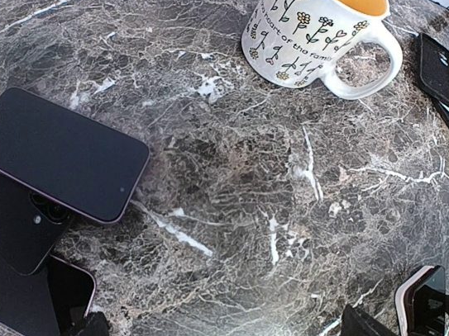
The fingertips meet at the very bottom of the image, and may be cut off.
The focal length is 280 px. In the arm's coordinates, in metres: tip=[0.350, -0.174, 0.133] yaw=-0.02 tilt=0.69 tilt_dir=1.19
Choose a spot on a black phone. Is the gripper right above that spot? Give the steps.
Black phone: at (83, 164)
Spot straight below the gripper: (180, 284)
Offset right in the picture ≈ -0.075 m
Offset up in the picture ≈ 0.086 m
Picture right, in the arm's axes = (cos(yaw), sin(yaw)) = (cos(-0.02), sin(-0.02)) = (1.000, -0.020)
Picture up, in the arm's axes = (-sin(yaw), cos(yaw)) = (0.020, 1.000)
Move = offset right × picture right + offset up × picture up = -0.075 × (1.000, -0.020) + 0.086 × (0.020, 1.000) = (-0.073, 0.087) m
Target = tip + move = (0.350, -0.174) + (-0.073, 0.087) = (0.277, -0.087) m
Length of the move = √((-0.073)² + 0.087²) = 0.114 m
Lined up (within 0.02 m)? 0.114 ≥ 0.02, so no
